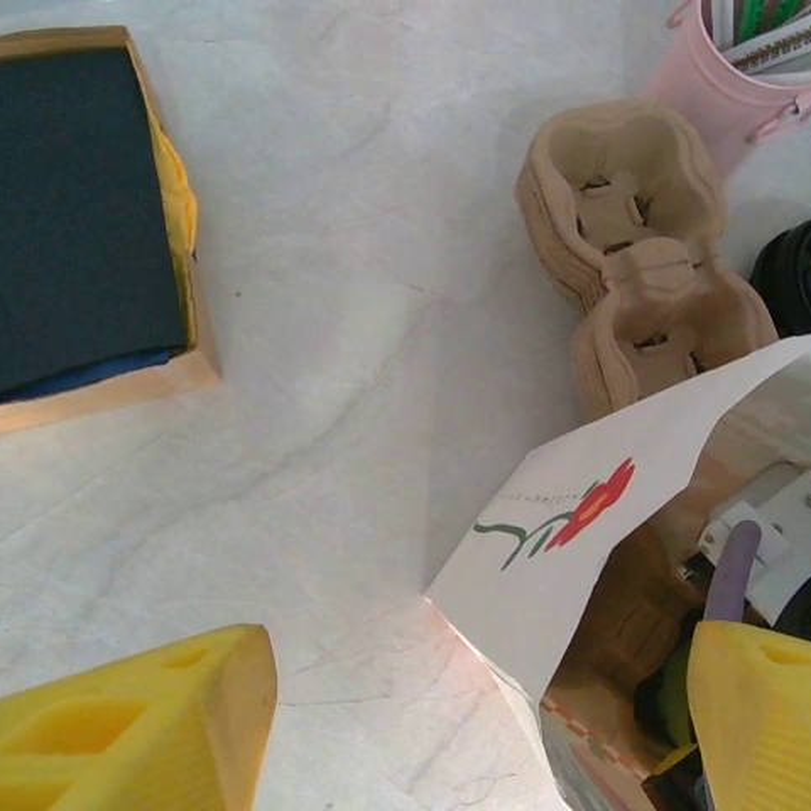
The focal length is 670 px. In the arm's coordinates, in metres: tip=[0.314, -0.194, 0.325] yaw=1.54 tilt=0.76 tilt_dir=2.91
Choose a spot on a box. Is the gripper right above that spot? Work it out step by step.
Box: at (193, 370)
Where the gripper would land: (383, 617)
Error right in the picture ≈ -0.109 m
Error up in the picture ≈ 0.133 m
Picture right, in the arm's axes = (cos(yaw), sin(yaw)) = (cos(1.54), sin(1.54)) = (0.031, 1.000)
Picture up, in the arm's axes = (-sin(yaw), cos(yaw)) = (-1.000, 0.031)
Move = error right * picture right + error up * picture up = -0.109 * (0.031, 1.000) + 0.133 * (-1.000, 0.031) = (-0.136, -0.105) m
Target = tip + move = (0.314, -0.194) + (-0.136, -0.105) = (0.178, -0.299) m
Distance to move = sqrt((-0.136)^2 + (-0.105)^2) = 0.172 m
Lined up (within 0.02 m)? 0.172 >= 0.02, so no
